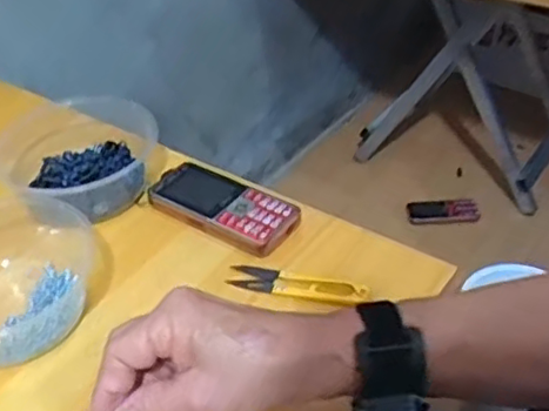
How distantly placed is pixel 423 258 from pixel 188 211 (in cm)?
19.5

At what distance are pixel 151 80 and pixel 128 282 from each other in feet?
1.962

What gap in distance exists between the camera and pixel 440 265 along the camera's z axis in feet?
1.855

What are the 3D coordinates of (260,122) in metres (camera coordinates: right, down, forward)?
(-0.027, -0.158, 1.366)

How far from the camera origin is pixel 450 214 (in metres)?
1.367

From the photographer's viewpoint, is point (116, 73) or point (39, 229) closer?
point (39, 229)

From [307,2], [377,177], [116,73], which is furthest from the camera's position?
[377,177]

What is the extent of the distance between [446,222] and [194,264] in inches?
34.39

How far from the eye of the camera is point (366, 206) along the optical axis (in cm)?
147.9

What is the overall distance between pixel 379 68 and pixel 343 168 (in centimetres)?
25.1

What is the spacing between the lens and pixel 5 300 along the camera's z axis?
556 millimetres

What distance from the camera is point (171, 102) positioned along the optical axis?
1143mm

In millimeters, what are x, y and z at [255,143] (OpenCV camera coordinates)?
(-36, -118, 1371)

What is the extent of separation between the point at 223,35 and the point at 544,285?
88.9 centimetres

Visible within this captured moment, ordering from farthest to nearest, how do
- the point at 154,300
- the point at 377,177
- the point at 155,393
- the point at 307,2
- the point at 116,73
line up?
the point at 377,177 → the point at 307,2 → the point at 116,73 → the point at 154,300 → the point at 155,393

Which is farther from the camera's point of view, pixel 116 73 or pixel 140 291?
pixel 116 73

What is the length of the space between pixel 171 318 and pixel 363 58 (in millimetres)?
1246

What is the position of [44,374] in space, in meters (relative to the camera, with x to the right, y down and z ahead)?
(-0.161, 0.118, 0.493)

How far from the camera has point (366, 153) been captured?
1551mm

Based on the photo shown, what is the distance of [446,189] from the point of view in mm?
1460

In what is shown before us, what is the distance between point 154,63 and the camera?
1.080m

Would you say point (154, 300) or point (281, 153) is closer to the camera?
point (154, 300)

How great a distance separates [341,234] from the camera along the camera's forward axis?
0.592 meters
